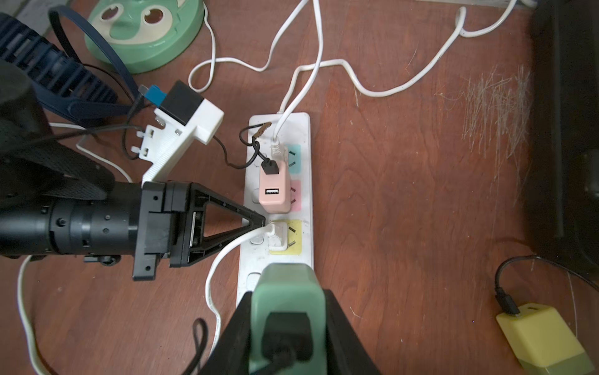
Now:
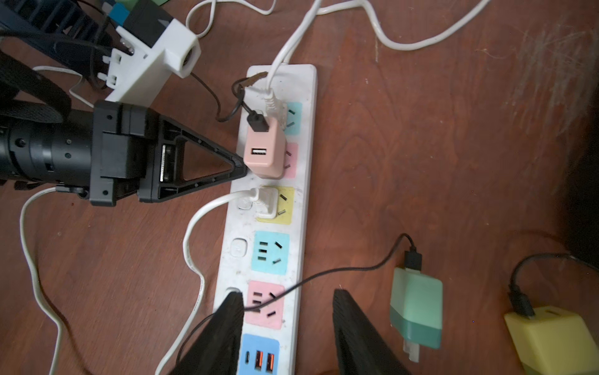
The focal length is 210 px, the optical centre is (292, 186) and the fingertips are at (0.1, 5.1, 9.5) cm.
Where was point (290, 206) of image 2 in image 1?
[299, 237]
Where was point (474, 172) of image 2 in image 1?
[449, 193]
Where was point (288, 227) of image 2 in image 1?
[299, 256]
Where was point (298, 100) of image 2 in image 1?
[297, 143]
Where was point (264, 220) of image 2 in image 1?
[276, 253]
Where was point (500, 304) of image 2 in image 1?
[491, 307]
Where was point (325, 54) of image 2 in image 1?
[314, 102]
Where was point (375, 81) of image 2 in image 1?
[358, 122]
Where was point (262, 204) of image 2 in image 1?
[276, 238]
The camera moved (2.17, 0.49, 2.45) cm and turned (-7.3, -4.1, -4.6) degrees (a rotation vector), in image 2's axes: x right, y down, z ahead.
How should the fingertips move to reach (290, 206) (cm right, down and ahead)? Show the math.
In image 1: (299, 237)
Lens distortion: small
Without the rotation = (299, 237) rotated by (7.3, 4.1, 4.6) degrees = (311, 211)
Shift in x = 311 − 290 = 21 px
Pixels from centre = 311 − 292 = 19 px
Depth = (focal length × move right − pixels from centre × move ahead) / shift = (210 × 2.17 − 19 × 2.45) / 21 = (455.7 − 46.55) / 21 = 409.15 / 21 = 19.5 cm
Right of the camera ≈ -0.2 cm
Down from the camera ≈ 1.7 cm
Offset = (right, down, depth) − fingertips = (-0.2, 1.7, 19.5) − (0.1, 5.1, 9.5) = (-0.3, -3.4, 10.0) cm
If I closed now, would that point be between the fingertips? no
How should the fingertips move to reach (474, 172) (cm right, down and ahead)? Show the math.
In image 1: (449, 193)
Lens distortion: small
Without the rotation = (449, 193) rotated by (7.3, 4.1, 4.6) degrees = (474, 180)
Shift in y = 180 − 172 = 8 px, too small to triangulate
Estimated depth ≈ 20.3 cm
Right of the camera = (x − centre x) × depth / focal length = (474 − 292) × 20.3 / 210 = 17.6 cm
Down from the camera = (y − centre y) × depth / focal length = (172 − 186) × 20.3 / 210 = -1.4 cm
Offset = (right, down, depth) − fingertips = (17.6, -1.4, 20.3) − (0.1, 5.1, 9.5) = (17.5, -6.5, 10.8) cm
If I closed now, would that point be between the fingertips? no
